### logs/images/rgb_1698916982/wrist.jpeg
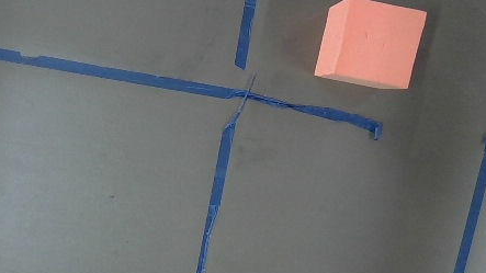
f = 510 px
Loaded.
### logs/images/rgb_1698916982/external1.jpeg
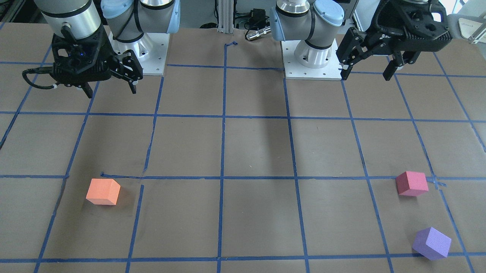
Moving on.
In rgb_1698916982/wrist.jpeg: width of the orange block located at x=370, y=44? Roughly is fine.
roughly 8 cm
